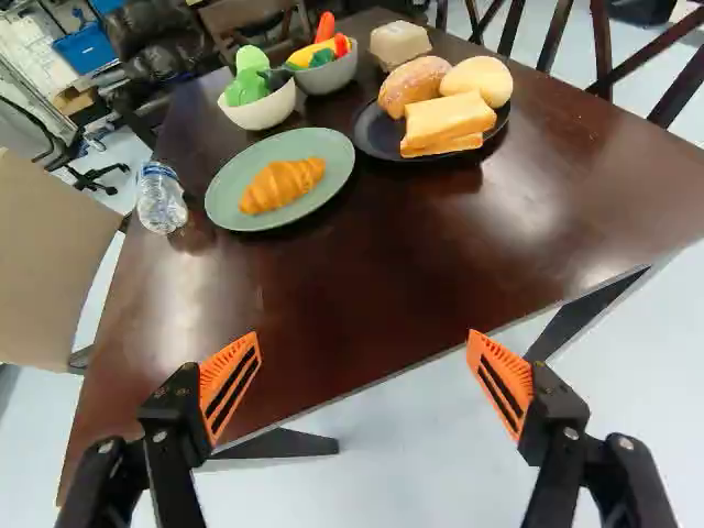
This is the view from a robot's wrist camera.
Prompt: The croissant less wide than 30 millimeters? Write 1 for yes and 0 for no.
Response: 0

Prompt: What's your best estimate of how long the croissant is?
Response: I make the croissant about 137 millimeters.

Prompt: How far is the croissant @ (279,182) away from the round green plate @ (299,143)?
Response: 150 millimeters

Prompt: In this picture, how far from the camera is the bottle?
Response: Close to 398 millimeters.

